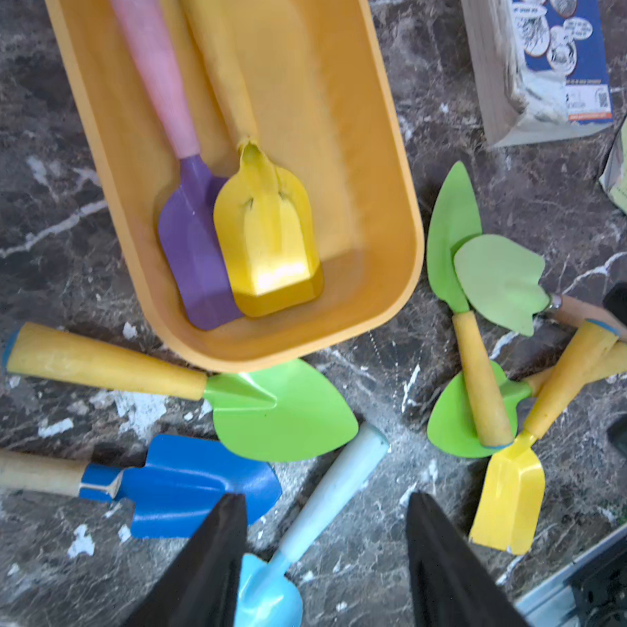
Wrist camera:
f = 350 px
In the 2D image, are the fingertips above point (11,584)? yes
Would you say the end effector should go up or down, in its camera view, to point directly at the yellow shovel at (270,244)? up
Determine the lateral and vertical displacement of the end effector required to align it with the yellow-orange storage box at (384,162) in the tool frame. right by 1.4 in and up by 2.6 in
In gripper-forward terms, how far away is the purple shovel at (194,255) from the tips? 6.2 in
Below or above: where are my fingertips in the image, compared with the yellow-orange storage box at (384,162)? below
